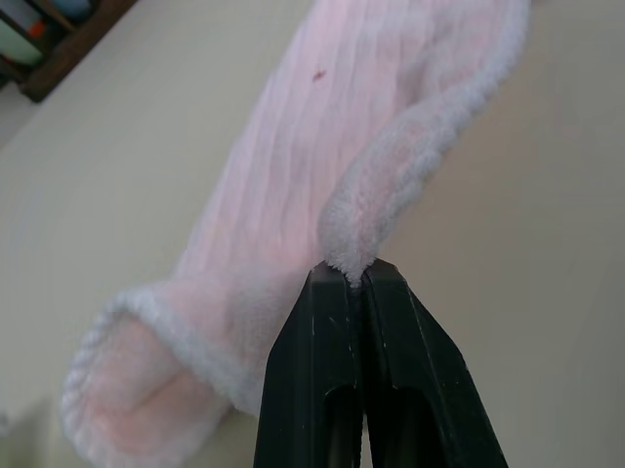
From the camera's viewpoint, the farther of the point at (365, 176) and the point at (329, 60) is the point at (329, 60).
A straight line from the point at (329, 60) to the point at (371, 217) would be 14.9 centimetres long.
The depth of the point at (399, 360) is 6.2 centimetres.
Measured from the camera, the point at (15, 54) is 39.8 centimetres away.
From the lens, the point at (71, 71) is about 42.3 centimetres away.
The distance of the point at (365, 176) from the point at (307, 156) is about 9.2 centimetres.
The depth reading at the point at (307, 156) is 17.7 centimetres.
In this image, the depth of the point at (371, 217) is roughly 8.6 centimetres.
